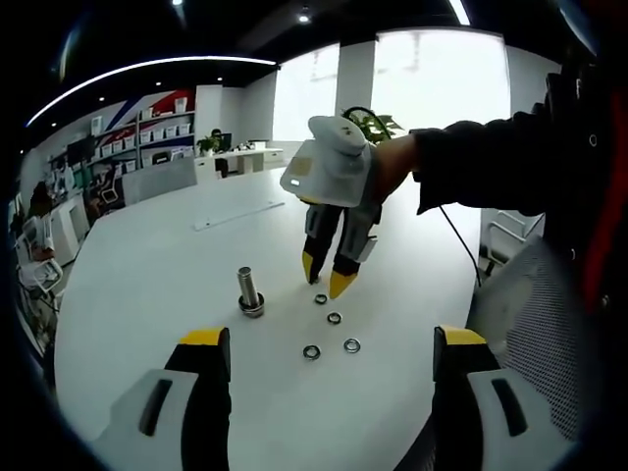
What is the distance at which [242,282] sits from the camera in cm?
22.4

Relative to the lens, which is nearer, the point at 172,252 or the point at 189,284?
the point at 189,284

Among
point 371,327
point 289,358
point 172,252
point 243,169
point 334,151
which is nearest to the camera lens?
point 334,151

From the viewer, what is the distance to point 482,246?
3.767 ft

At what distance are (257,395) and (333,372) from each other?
0.270ft

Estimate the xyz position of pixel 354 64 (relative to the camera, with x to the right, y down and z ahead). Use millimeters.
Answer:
(421, -2563, 2211)

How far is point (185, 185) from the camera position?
84.8 centimetres

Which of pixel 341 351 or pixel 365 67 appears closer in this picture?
pixel 341 351

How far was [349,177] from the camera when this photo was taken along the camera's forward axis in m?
0.15

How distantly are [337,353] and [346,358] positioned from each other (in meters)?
0.01

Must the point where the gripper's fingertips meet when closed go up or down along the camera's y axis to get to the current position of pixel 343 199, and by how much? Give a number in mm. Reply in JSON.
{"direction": "up", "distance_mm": 91}

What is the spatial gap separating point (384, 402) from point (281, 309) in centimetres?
17.5

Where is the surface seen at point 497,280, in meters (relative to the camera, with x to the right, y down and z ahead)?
(0.289, 0.068, 0.255)

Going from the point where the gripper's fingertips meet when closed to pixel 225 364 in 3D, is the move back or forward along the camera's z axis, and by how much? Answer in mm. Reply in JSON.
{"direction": "back", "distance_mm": 38}

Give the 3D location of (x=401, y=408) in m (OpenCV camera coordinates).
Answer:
(0.075, 0.166, 0.143)

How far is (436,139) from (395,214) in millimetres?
437

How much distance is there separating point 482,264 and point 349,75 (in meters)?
2.95

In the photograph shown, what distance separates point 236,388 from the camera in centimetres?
15.4

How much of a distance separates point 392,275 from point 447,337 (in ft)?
0.87

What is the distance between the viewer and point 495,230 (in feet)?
3.51

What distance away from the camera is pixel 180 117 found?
3078 millimetres

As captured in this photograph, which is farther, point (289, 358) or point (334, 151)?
point (289, 358)

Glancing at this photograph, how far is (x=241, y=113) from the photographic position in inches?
170.13

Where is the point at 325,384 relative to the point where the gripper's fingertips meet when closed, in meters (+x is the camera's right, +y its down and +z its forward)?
(-0.004, 0.087, 0.057)

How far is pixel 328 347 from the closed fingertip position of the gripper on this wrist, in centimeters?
11.8

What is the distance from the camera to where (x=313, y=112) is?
310.2 centimetres

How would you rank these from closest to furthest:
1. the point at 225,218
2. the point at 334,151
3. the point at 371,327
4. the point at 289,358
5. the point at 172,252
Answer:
1. the point at 334,151
2. the point at 289,358
3. the point at 371,327
4. the point at 172,252
5. the point at 225,218
